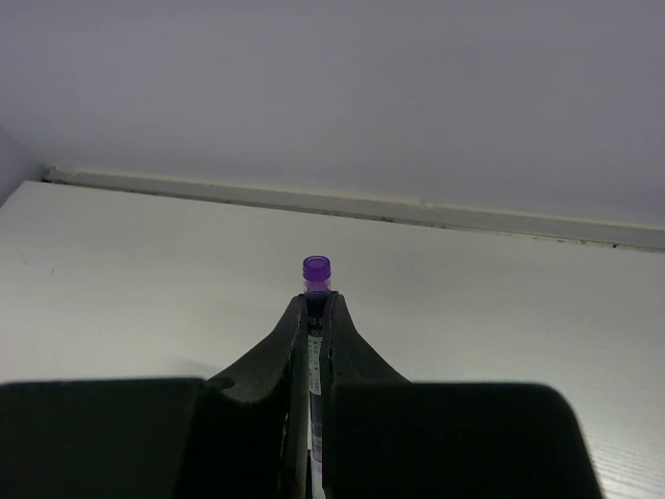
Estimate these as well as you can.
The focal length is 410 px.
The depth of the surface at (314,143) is 446 millimetres.
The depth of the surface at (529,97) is 329 millimetres.
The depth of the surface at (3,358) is 454 millimetres.
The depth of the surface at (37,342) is 456 millimetres.
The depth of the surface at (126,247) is 515 millimetres.
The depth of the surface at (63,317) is 470 millimetres.
